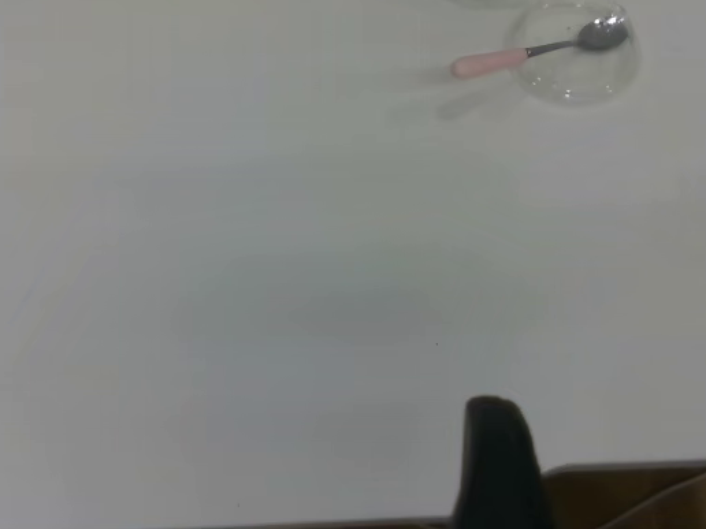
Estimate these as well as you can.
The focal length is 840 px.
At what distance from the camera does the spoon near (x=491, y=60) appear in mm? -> Somewhere near 577 mm.
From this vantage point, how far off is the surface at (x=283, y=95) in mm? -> It's about 568 mm away.
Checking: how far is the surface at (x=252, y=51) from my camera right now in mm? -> The surface at (x=252, y=51) sits about 584 mm away.
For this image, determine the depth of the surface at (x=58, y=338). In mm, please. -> Roughly 496 mm.
